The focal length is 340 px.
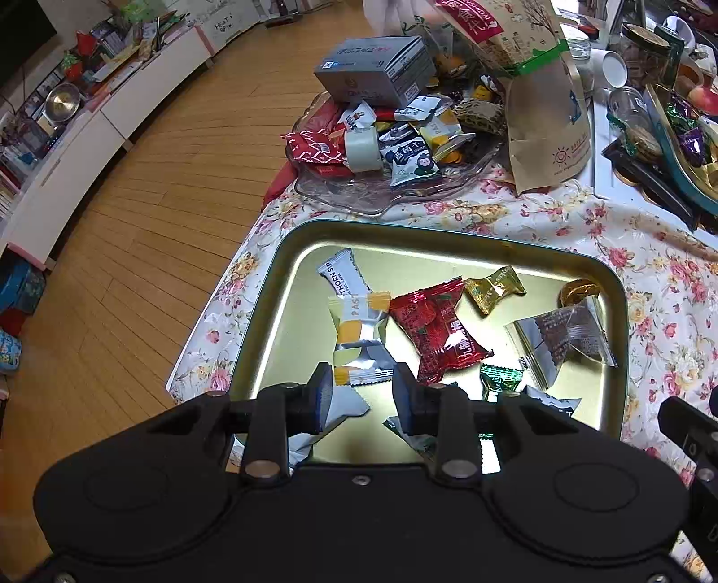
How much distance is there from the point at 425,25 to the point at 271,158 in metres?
0.691

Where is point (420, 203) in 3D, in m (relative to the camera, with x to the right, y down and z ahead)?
(0.052, -0.079, 0.288)

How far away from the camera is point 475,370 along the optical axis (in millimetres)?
240

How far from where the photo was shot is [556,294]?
0.247 m

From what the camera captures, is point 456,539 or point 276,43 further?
point 276,43

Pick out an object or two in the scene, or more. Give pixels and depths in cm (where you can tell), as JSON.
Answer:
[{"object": "grey-brown packet", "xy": [570, 337], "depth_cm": 20.4}, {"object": "grey box", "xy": [373, 67], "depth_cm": 28.6}, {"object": "gold tin tray", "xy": [287, 269], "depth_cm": 30.6}, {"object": "red packet", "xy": [438, 332], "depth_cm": 22.8}, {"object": "glass dish", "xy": [359, 197]}, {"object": "gold candy", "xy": [494, 289], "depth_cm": 25.0}]

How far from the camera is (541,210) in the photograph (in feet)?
0.886

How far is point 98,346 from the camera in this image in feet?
2.464

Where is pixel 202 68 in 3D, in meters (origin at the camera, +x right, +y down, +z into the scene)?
(-0.924, -1.293, 1.455)

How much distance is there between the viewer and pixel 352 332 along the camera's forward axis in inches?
10.00

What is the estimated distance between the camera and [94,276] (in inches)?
35.07

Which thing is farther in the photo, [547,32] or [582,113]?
[582,113]

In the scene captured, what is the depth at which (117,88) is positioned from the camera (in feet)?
3.408

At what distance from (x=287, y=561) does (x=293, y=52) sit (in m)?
1.683

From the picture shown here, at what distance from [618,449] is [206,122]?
56.82 inches

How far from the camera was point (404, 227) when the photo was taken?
270 mm

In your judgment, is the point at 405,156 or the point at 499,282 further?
the point at 405,156

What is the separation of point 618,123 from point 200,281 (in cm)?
84.4
